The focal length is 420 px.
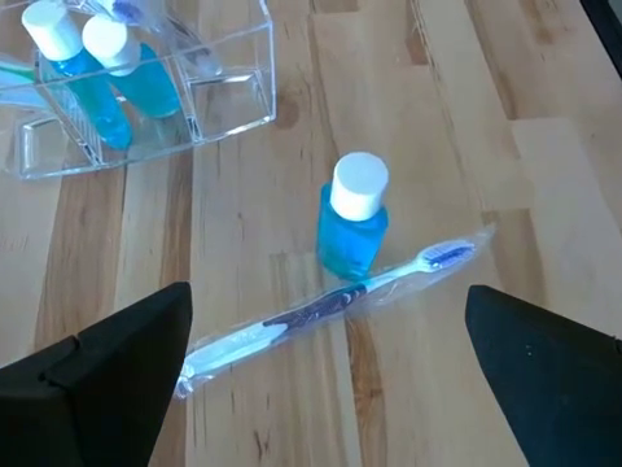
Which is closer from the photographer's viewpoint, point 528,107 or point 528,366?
point 528,366

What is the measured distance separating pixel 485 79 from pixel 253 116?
17.9 cm

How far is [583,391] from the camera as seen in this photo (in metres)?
0.07

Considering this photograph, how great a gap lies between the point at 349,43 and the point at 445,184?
144 mm

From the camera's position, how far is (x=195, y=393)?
230 millimetres

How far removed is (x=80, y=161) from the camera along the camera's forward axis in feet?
0.94

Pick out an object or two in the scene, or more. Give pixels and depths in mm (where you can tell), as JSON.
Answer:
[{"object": "small blue bottle", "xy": [353, 213], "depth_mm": 187}, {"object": "clear cup", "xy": [132, 90]}, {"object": "wrapped toothbrush", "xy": [325, 311], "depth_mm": 243}]

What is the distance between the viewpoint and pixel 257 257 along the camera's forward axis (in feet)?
0.86

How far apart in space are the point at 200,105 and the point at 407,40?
17.4 cm

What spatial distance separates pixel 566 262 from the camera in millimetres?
266

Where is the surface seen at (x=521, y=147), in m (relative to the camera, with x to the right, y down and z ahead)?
(0.147, -0.060, 0.300)

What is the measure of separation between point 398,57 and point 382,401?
0.25 metres

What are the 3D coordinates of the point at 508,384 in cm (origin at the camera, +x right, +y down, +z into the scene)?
(4.2, 3.2, 9.1)

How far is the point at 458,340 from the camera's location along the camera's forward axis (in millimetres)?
245

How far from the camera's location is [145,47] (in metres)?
0.23

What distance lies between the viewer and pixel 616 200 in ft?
0.94

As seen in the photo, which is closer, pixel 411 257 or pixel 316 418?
pixel 316 418
